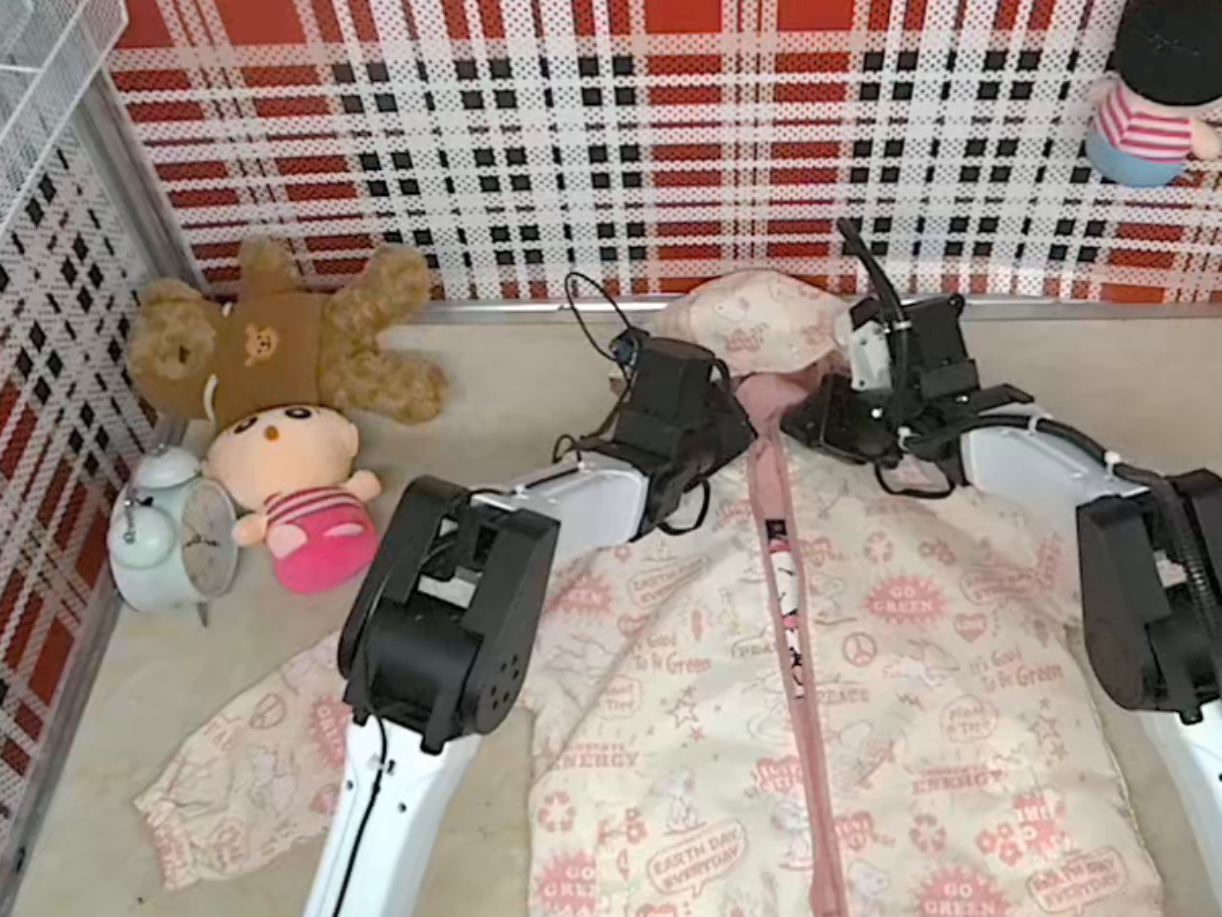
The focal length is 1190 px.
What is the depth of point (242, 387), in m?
1.091
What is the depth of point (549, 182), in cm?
117.8
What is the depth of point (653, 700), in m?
0.952
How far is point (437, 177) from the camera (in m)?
1.164
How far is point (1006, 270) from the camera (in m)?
1.283
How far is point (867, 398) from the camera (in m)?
1.025
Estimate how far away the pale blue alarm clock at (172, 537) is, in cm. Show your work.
Edge pixels: (104, 537), (240, 537)
True size ≈ 11.4 cm
Size in pixels = 240 - 104 = 136 px
Distance from the camera = focal length × true size / size in pixels = 1190 × 11.4 / 136 = 99.8 cm
